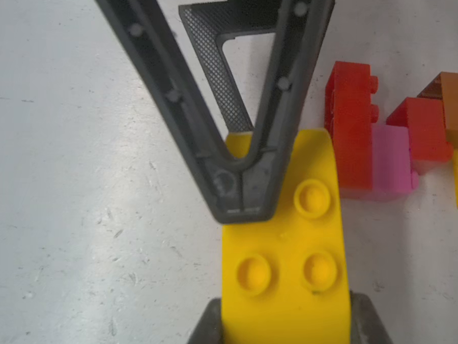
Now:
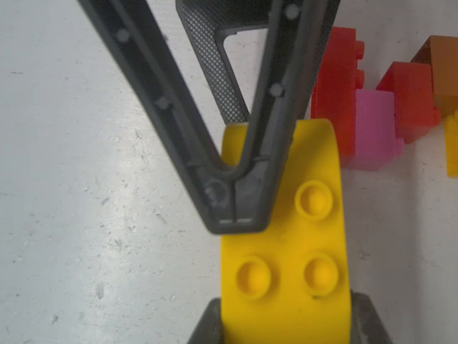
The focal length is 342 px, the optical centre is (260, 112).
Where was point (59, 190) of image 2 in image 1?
[71, 222]
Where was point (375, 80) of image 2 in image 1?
[387, 113]
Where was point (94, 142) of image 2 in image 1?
[107, 173]
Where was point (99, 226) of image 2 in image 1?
[113, 259]
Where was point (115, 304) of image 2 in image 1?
[129, 342]
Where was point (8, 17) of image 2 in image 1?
[18, 43]
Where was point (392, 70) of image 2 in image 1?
[405, 105]
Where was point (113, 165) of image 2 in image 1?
[126, 197]
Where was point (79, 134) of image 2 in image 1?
[91, 164]
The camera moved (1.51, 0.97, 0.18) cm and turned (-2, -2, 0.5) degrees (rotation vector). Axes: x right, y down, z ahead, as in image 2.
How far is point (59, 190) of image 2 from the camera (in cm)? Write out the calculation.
Match in image 1: (71, 222)
Lens distortion: small, but non-square pixels can throw off triangulation
Depth by eye ≈ 18.3 cm
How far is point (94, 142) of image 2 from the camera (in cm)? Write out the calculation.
Match in image 1: (107, 173)
Lens distortion: small
Corrected for the turn = (107, 173) rotated by (2, 2, -0.5) degrees = (122, 161)
Parallax in x = 122 - 94 = 28 px
Pixels from centre = 122 - 260 = -138 px
Depth = (focal length × move right - pixels from centre × move ahead) / parallax = (342 × 1.51 - (-138) × 0.18) / 28 = (516.42 - (-24.84)) / 28 = 541.26 / 28 = 19.3 cm
